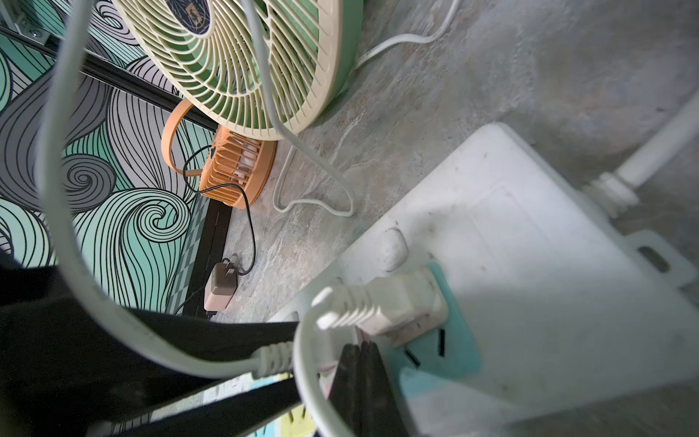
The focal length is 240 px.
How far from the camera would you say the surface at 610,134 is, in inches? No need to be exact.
about 4 inches

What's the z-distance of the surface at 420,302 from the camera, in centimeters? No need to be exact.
about 10 centimeters

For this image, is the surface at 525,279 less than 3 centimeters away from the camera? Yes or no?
no

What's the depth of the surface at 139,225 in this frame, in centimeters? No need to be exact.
about 55 centimeters

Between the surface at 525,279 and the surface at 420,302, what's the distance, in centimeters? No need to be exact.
about 4 centimeters

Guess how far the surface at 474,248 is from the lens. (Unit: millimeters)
about 92 millimeters

